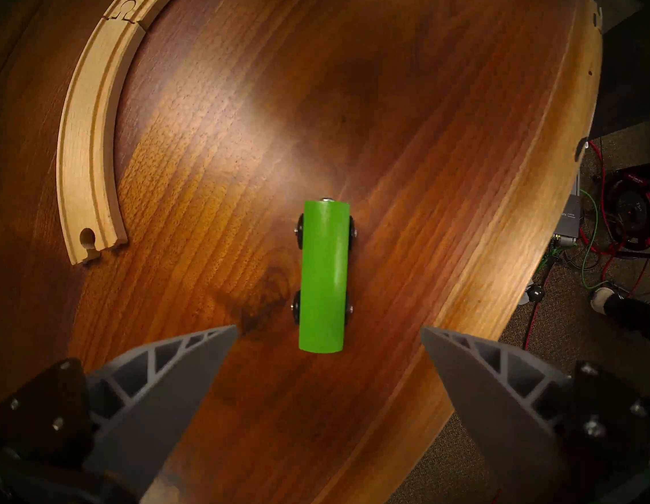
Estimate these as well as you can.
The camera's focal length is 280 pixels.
- I need the actual distance from the surface at (322, 365) to the surface at (320, 59), not the on-screen one. Roughly is fine. Use a full sentence.
- Between the surface at (322, 365) and the surface at (320, 59), the distance is 19 cm.
- Could you estimate how far the surface at (320, 59) is from the camera? Roughly is fine. Use a full sentence.
- In this image, the depth of the surface at (320, 59) is roughly 16 cm.
- Estimate, in the real 3D scene, the distance from the surface at (156, 129) to the surface at (352, 254). Roughly is fine. Use a full sentence.
- The segment joining the surface at (156, 129) and the surface at (352, 254) has a length of 14 cm.
- Depth check: which is nearer the camera, the surface at (110, 372) or the surface at (156, 129)? Use a full sentence.
- Of the surface at (110, 372) and the surface at (156, 129), the shallower in depth is the surface at (110, 372).
- For this image, determine the depth of the surface at (371, 492). Roughly is fine. Use a full sentence.
- The range from the camera to the surface at (371, 492) is 17 cm.
- What distance separates the surface at (352, 254) from the camera? Roughly is fine. Use a full sentence.
- The depth at the surface at (352, 254) is 16 cm.
